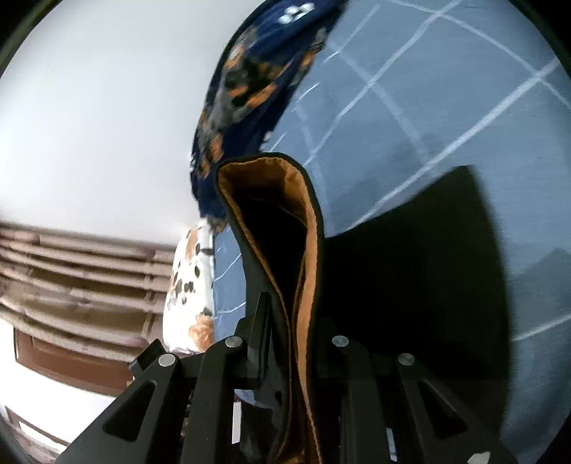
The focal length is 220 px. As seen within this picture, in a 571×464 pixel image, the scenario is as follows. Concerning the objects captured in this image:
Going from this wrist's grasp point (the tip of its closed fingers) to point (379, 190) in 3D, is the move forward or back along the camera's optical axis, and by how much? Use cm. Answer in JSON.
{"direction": "forward", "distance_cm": 4.2}

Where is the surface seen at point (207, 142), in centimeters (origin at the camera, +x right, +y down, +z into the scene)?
(-20.2, -26.1, 50.5)

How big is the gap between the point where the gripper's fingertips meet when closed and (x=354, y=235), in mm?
93

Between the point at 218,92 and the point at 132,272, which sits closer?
the point at 218,92

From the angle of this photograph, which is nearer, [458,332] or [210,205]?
[458,332]

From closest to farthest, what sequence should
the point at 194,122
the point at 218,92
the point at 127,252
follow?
the point at 218,92 < the point at 194,122 < the point at 127,252

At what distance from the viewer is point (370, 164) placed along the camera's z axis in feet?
0.595

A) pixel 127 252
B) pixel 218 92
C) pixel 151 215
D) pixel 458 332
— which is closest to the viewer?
pixel 458 332

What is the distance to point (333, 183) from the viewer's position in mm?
231

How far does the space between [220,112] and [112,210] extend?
87.3 cm

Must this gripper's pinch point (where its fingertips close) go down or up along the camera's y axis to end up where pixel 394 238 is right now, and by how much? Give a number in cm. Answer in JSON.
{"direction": "up", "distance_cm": 3.9}

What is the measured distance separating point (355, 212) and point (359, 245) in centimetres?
3.5

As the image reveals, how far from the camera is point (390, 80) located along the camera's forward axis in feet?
0.500

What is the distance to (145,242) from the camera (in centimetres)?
117.0

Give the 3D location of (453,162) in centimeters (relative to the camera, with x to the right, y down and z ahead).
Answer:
(11.3, -5.4, 10.8)

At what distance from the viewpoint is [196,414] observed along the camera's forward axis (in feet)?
0.139

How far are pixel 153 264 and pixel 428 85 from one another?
1.401 metres

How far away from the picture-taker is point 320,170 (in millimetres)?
256

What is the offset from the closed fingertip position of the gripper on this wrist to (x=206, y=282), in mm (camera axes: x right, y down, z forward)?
(-319, 123, 711)

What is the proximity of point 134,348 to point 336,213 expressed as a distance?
4.366 ft

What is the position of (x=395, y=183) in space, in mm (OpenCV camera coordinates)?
(88, -47, 155)

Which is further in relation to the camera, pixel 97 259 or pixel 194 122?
pixel 97 259

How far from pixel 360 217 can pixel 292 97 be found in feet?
0.984

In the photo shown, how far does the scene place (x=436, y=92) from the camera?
0.111m

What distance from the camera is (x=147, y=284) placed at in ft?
3.558

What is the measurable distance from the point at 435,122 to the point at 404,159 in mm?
42

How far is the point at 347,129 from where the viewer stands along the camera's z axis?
0.697 feet
